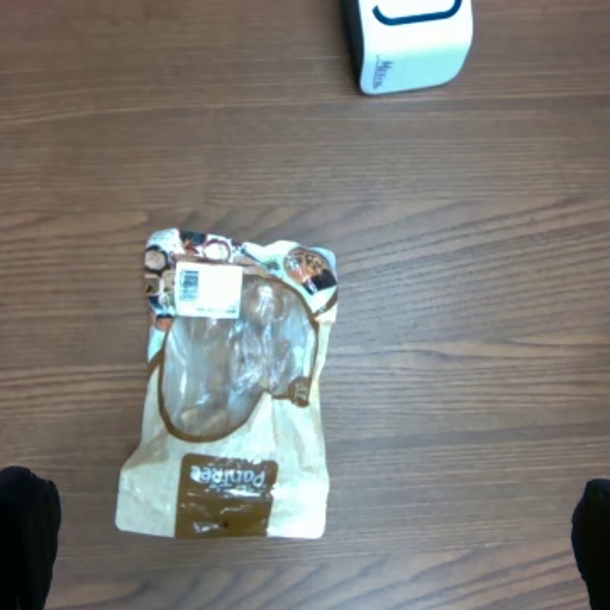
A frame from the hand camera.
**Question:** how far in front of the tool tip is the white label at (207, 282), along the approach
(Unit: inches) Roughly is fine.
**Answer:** 12 inches

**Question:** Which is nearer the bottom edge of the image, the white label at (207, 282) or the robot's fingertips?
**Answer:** The robot's fingertips

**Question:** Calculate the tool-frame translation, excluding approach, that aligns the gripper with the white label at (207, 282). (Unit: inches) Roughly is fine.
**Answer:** Left: 3 inches, down: 4 inches

